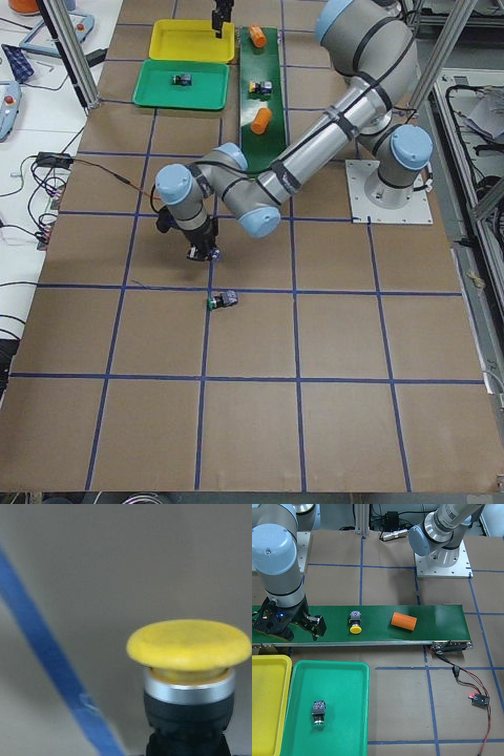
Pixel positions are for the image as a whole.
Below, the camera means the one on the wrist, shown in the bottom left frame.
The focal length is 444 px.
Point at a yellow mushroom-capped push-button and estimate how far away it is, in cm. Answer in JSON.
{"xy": [188, 644], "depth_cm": 13.8}
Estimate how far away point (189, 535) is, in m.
0.18
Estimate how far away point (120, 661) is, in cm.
19.1
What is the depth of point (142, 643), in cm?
14.1
